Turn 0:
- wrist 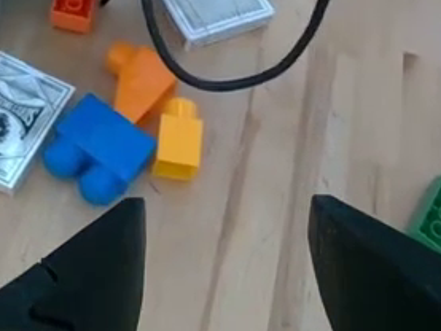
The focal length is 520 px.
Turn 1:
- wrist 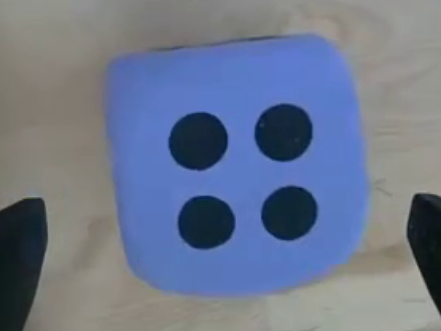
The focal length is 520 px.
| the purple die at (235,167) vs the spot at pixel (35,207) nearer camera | spot at pixel (35,207) |
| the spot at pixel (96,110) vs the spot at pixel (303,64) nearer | spot at pixel (303,64) |
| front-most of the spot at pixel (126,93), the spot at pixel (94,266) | spot at pixel (126,93) |
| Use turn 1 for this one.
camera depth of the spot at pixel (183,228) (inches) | 6.3 |
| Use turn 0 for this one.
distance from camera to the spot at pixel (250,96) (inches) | 17.3 |
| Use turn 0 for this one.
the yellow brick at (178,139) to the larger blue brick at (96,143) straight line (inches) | 2.3 |
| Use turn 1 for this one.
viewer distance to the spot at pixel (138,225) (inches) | 6.4 |
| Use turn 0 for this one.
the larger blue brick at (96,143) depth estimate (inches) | 13.9 |
